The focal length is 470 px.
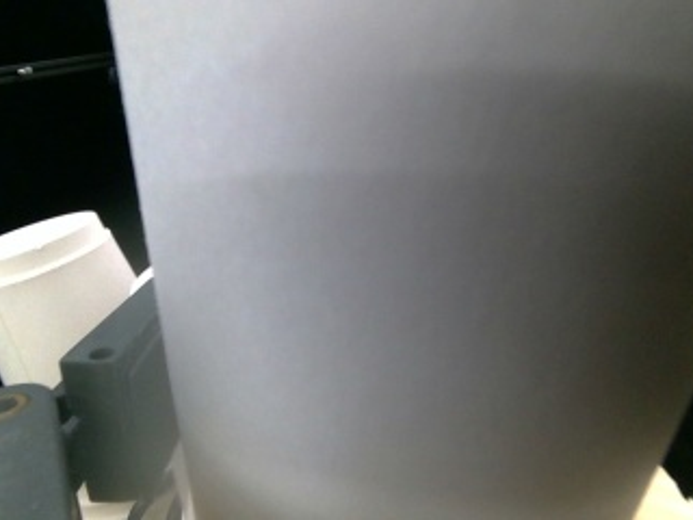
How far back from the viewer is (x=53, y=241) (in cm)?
20.1

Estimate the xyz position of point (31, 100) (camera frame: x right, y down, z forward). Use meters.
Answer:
(-0.815, -0.412, 1.217)

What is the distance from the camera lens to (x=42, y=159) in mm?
1238

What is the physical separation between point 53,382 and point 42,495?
0.18m

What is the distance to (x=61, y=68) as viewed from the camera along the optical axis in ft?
4.19

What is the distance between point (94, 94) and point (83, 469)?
1.54 metres

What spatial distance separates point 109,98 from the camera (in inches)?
54.52

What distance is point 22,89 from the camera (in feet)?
3.94

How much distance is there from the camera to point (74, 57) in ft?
4.32

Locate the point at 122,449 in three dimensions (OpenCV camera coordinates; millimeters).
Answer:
(-32, 27, 67)

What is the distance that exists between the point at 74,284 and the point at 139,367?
16.3 cm

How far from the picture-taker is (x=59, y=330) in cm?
20.2

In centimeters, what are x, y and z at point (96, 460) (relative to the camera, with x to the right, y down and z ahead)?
(-3.6, 2.9, 6.7)

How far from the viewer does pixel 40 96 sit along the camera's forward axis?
1.24 meters

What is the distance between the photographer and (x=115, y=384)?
0.209 feet

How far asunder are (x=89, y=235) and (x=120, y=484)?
17.8 cm
